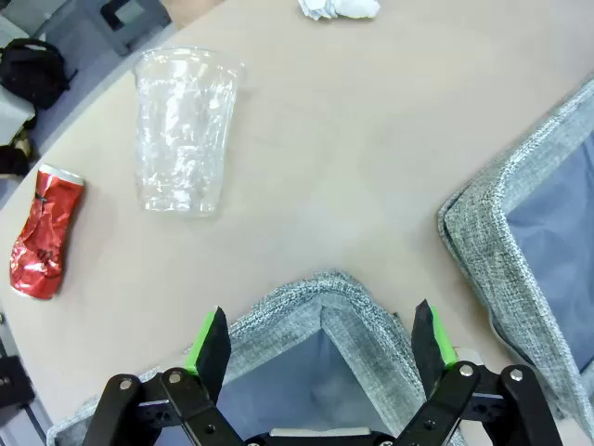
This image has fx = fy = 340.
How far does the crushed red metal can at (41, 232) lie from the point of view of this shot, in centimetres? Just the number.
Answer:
25.1
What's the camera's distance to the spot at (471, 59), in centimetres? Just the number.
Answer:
23.8
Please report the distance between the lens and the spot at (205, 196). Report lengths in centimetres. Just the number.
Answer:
24.9
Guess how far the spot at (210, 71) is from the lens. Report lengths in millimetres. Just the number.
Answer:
206
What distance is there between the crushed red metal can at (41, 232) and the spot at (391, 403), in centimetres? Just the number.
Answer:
33.6
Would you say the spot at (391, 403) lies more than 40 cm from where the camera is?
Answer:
no
